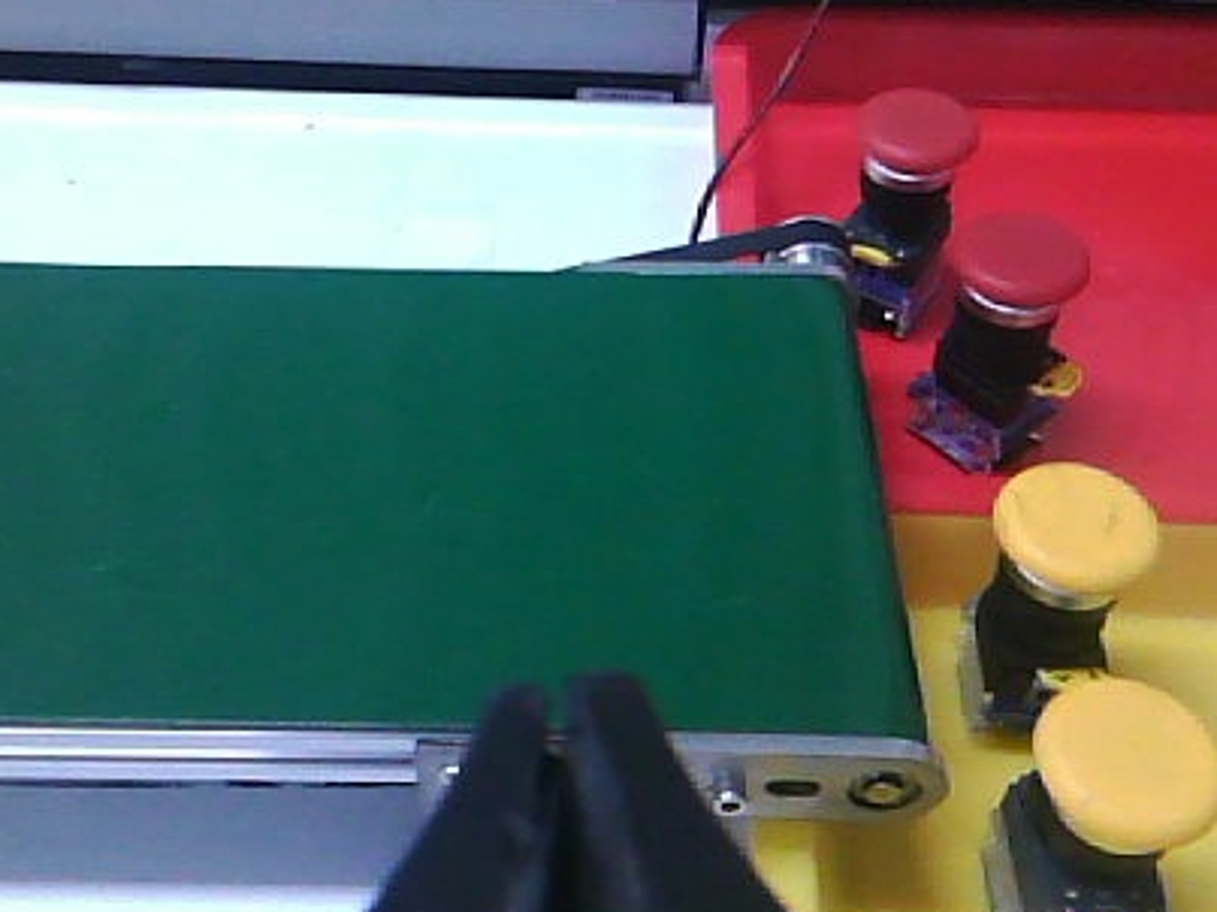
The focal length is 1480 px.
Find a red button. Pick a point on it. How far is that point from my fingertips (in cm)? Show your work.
Where the fingertips would meet: at (595, 798), depth ≈ 11.7 cm
Red button: at (919, 131), depth ≈ 45.6 cm
Forward = object depth − fingertip depth = 45.6 − 11.7 = 33.9 cm
Right of the fingertips ≈ 10.8 cm
Down from the fingertips ≈ -11.1 cm
Straight-line distance = √(forward² + right² + down²) = √(33.9² + 10.8² + (-11.1)²) = 37.3 cm
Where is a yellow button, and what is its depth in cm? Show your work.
Position in the image: (1127, 759)
Opposite edges: (1096, 680), (1164, 849)
Size in the image = √((1164 − 1096)² + (849 − 680)²) = 182 px
True size ≈ 3.6 cm
Depth = focal length × true size ÷ size in the image = 1480 × 3.6 ÷ 182 = 29.3 cm
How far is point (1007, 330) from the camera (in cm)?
41.7
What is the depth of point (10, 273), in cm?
41.8
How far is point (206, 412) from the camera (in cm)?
38.3
